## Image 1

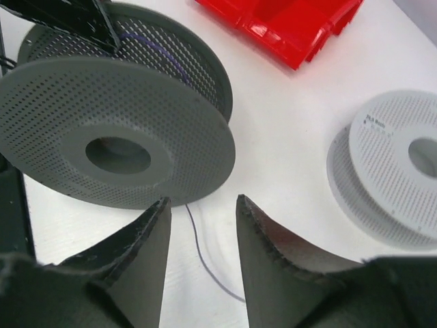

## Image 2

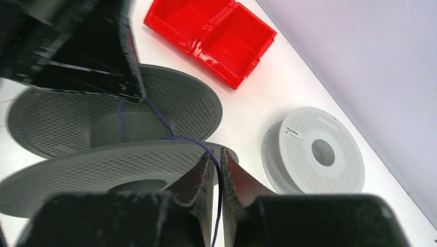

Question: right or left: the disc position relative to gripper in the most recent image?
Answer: left

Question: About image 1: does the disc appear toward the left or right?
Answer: right

